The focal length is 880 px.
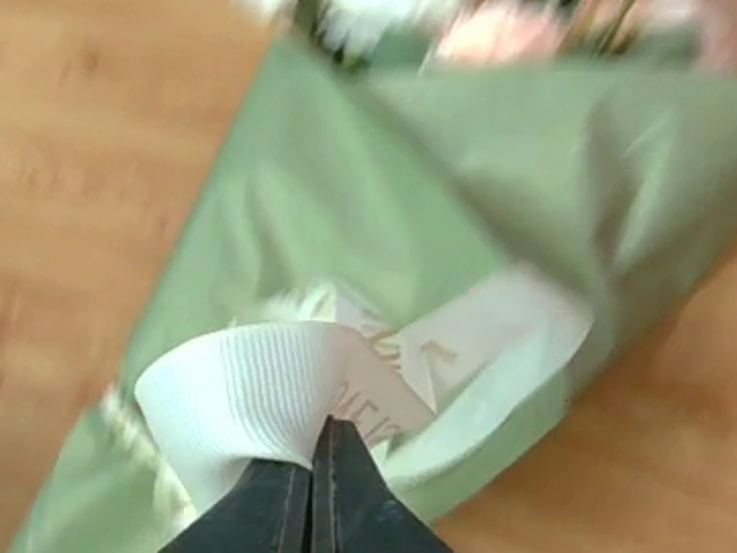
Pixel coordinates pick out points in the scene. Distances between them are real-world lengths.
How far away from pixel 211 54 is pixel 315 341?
1.374 feet

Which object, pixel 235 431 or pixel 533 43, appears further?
pixel 533 43

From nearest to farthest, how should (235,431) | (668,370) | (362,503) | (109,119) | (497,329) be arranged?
1. (362,503)
2. (235,431)
3. (497,329)
4. (668,370)
5. (109,119)

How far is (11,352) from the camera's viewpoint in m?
0.483

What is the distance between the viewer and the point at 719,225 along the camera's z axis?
0.360 meters

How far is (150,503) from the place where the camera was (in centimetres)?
36.0

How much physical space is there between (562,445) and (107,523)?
19.7 cm

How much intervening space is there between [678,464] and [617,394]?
0.120ft

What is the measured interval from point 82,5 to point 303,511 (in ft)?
1.786

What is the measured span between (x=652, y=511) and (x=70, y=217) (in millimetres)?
352

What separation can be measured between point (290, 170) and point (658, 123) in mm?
146

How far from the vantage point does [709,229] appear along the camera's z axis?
0.357 metres

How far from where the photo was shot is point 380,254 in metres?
0.343

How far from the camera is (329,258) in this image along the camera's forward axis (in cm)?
35.4

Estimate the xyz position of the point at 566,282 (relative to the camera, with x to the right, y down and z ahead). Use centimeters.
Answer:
(7.2, 0.3, 32.7)

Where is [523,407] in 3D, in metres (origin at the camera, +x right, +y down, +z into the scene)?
(0.053, 0.045, 0.301)

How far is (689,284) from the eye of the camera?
367mm

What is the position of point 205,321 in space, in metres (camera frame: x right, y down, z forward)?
(-0.071, 0.020, 0.377)

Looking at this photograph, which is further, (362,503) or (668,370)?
(668,370)

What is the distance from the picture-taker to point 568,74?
335mm

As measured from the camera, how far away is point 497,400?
299 mm

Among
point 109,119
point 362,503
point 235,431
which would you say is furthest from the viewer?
point 109,119

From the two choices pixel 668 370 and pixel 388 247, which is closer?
pixel 388 247
